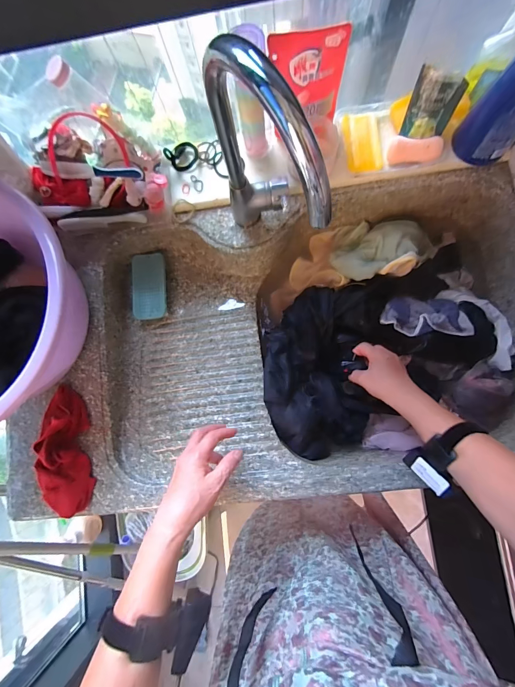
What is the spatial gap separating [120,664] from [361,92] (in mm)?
943

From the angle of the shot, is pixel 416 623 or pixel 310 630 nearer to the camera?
pixel 310 630

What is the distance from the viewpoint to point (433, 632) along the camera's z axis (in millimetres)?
406

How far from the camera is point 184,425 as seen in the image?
58.7 cm

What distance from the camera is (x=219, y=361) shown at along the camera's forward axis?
2.029 ft

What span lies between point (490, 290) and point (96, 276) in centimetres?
78.1

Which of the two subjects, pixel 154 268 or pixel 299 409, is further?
pixel 154 268

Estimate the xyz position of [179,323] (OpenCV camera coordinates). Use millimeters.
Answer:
(-161, -42, 659)

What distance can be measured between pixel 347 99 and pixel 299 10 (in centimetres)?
17.3

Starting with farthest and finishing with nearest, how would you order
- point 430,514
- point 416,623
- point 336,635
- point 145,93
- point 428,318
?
point 430,514 > point 428,318 > point 145,93 > point 416,623 > point 336,635

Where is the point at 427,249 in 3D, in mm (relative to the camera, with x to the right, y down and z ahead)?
(356, -196, 662)

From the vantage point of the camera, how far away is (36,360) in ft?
1.381

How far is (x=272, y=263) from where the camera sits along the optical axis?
2.176ft

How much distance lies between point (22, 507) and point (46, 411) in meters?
0.179

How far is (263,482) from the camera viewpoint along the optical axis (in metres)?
0.529

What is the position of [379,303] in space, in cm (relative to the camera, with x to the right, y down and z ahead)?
(23.8, -7.8, 61.7)

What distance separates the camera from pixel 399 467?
51.0cm

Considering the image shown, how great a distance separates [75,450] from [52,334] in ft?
0.776

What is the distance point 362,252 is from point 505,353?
1.070ft

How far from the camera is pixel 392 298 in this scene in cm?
64.0

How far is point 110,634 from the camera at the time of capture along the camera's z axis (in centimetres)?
32.5

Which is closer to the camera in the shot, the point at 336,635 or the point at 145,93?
the point at 336,635

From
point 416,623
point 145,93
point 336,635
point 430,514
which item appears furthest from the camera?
point 430,514
